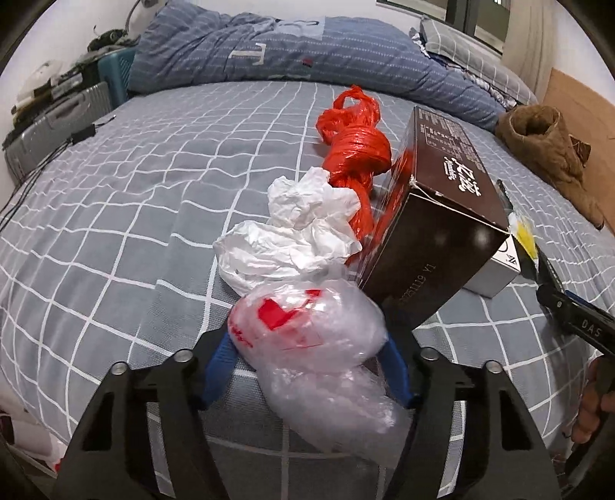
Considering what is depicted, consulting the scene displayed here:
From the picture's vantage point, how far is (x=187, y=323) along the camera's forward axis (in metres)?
0.11

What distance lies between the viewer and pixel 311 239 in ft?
0.44

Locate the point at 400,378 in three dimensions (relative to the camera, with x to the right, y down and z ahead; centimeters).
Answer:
(3.3, 4.3, 6.9)

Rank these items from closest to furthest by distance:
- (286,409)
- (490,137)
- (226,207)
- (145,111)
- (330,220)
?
(286,409) → (330,220) → (226,207) → (145,111) → (490,137)

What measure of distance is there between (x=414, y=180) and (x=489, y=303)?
14.2cm

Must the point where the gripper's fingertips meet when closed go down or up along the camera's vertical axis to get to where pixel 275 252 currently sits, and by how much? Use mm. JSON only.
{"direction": "up", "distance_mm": 35}

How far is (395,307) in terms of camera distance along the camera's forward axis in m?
0.11

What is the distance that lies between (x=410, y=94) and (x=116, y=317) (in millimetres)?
934

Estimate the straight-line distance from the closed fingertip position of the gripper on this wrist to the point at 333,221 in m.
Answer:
0.06

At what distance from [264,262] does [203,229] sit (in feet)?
0.20

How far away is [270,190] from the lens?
13.6 cm

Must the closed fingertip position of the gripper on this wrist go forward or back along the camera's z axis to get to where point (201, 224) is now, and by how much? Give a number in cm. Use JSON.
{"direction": "forward", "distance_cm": 2.9}

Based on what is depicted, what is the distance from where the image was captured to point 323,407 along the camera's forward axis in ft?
0.23

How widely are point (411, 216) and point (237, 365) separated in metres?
0.10

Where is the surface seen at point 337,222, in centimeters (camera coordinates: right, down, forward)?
(1.8, -1.7, 13.3)

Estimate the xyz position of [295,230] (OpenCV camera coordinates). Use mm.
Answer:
(-6, -13, 136)

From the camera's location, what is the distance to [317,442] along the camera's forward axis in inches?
2.74

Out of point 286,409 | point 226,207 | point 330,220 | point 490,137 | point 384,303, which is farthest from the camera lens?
point 490,137

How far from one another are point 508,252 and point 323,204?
142 mm

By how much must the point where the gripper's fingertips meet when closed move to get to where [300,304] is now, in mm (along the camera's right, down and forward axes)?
(-1, -16, -46)

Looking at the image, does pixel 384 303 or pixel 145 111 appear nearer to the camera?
pixel 384 303

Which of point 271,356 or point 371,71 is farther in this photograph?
point 371,71

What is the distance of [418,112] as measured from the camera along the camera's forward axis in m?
0.14

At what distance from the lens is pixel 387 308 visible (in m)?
0.11

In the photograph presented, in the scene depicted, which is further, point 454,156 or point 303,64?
point 303,64

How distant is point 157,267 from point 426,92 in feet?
2.97

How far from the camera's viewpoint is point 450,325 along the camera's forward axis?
127 millimetres
